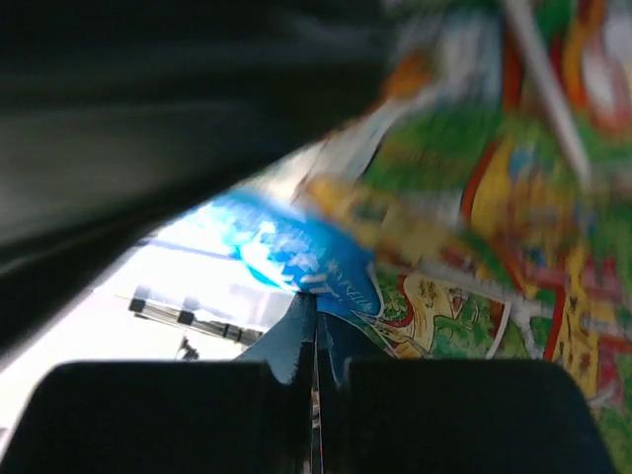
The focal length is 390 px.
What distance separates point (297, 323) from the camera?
0.10 metres

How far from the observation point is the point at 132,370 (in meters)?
0.03

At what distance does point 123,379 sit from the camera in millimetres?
33

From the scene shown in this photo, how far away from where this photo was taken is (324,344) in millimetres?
88

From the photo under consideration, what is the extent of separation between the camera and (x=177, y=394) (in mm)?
32

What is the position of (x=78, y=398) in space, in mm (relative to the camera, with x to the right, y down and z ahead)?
(-20, 13, 32)

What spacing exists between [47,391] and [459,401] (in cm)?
3.5

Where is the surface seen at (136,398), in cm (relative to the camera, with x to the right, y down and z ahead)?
(-1.5, 1.3, 3.2)

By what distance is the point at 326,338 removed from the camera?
0.09 meters

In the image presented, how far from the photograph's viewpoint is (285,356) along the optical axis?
0.08 metres

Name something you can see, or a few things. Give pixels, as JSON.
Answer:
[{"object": "blue cover", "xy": [296, 248]}]

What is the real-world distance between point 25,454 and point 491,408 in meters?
0.04

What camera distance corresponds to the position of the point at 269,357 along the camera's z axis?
0.08 m
